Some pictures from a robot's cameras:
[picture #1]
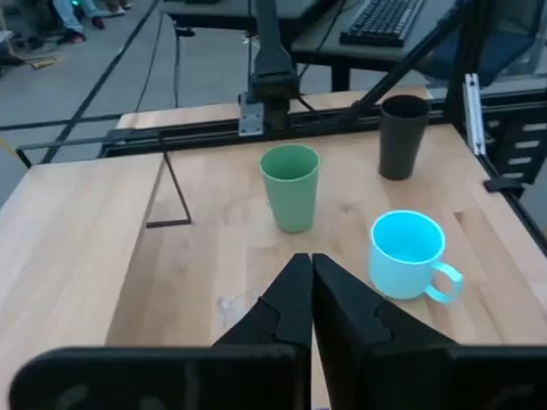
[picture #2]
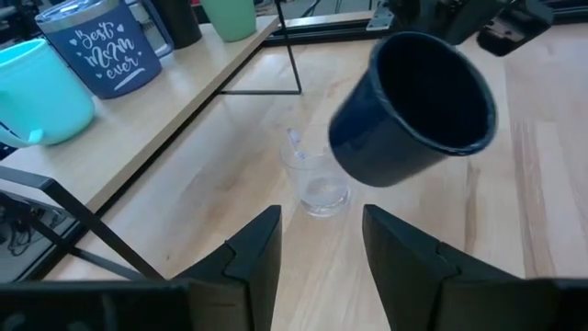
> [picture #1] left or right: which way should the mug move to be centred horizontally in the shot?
Left
